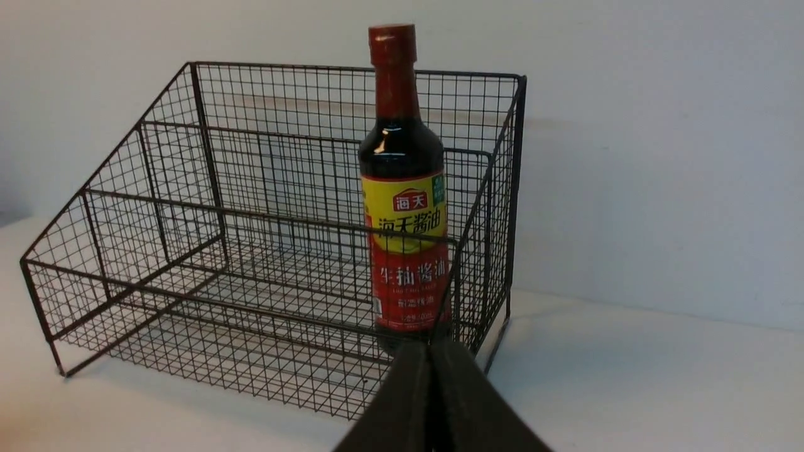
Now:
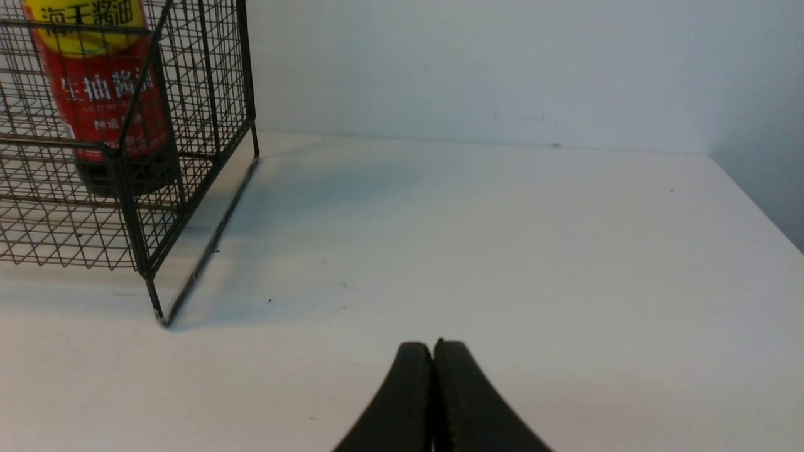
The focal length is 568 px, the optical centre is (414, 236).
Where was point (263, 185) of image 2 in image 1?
[513, 348]
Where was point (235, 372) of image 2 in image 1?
out of view
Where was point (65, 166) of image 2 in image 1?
[355, 311]
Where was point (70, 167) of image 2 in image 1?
[359, 313]
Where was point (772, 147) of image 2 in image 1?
out of view
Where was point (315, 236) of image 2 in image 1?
[562, 412]
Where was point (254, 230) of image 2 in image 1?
[505, 395]
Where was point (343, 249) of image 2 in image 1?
[591, 431]
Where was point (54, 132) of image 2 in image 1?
[348, 278]
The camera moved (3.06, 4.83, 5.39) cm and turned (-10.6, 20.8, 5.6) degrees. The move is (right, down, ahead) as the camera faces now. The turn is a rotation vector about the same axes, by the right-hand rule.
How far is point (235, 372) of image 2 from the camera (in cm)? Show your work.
Match in image 1: out of view, so can't triangulate
Depth by eye: about 32.9 cm
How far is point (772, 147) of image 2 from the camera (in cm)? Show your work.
Match in image 1: out of view, so can't triangulate
Depth by eye: about 56.6 cm
